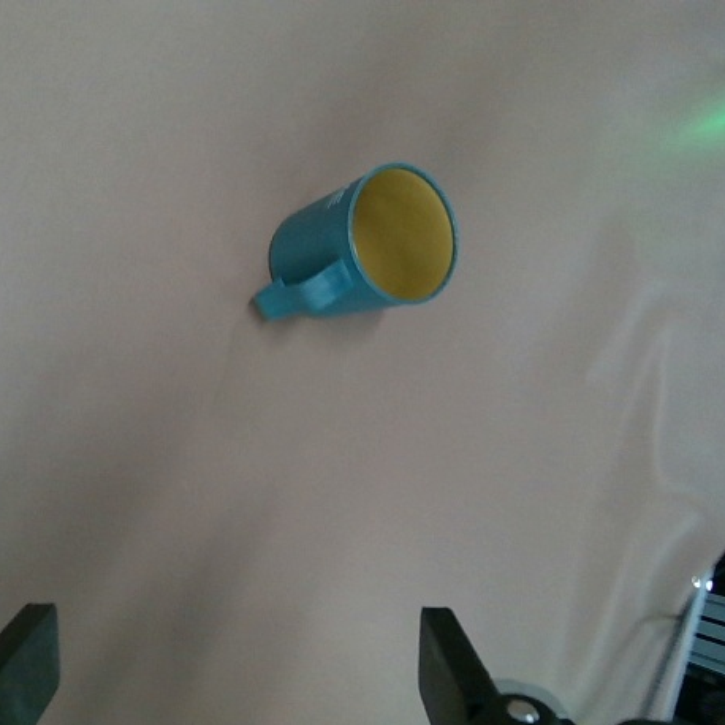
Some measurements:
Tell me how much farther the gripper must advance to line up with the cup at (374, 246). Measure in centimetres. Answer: About 23.6 centimetres
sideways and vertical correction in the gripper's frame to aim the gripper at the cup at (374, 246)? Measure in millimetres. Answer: Right 70 millimetres; up 131 millimetres
